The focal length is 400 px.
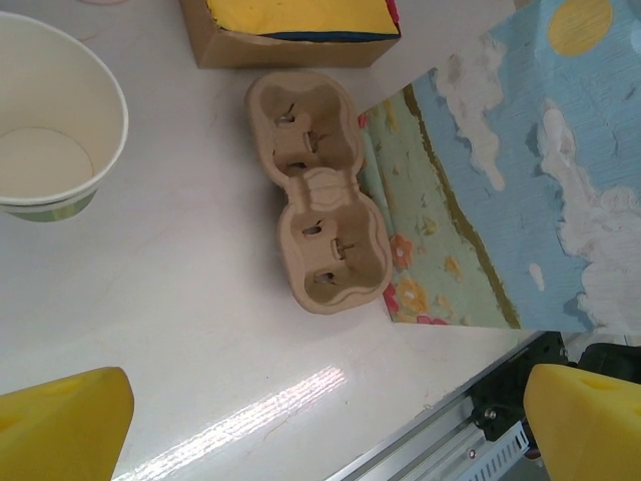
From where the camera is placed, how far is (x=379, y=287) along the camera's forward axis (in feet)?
1.173

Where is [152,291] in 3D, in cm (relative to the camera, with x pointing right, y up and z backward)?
(-13.3, -4.0, -30.9)

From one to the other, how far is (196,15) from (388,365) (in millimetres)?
373

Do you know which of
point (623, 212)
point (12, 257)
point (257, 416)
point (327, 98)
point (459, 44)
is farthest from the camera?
point (459, 44)

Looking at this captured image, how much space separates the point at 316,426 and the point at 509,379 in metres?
0.273

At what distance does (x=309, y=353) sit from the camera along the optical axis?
0.370 metres

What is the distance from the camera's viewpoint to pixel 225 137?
356mm

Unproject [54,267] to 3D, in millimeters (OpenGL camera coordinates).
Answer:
(-190, -19, -278)

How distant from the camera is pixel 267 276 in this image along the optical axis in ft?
1.178

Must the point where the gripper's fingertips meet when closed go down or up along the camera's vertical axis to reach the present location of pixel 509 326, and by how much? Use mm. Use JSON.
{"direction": "down", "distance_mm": 30}

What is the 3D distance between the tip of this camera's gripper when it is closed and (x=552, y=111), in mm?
219

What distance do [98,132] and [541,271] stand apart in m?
0.296

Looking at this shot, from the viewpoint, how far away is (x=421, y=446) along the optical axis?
42.2 centimetres

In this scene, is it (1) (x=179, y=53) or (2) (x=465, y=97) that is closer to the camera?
(2) (x=465, y=97)

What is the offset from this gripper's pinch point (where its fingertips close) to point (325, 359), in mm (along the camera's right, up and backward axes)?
(2, -79, -284)

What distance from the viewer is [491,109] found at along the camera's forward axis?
0.844 ft

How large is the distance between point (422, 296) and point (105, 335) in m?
0.258

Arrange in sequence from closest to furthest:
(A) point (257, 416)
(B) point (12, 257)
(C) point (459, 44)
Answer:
(B) point (12, 257)
(A) point (257, 416)
(C) point (459, 44)

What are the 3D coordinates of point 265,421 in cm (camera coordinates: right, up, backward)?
(-4.8, -15.7, -34.0)

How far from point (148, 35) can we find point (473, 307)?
35.3cm

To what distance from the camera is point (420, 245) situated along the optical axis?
13.24 inches

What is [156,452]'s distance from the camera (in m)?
0.295

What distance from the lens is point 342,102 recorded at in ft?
1.204

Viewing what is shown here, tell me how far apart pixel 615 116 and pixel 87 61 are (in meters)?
0.274

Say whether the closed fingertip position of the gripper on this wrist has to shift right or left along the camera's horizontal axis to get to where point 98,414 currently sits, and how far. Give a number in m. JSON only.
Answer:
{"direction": "left", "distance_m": 0.048}

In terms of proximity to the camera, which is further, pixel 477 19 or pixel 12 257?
pixel 477 19
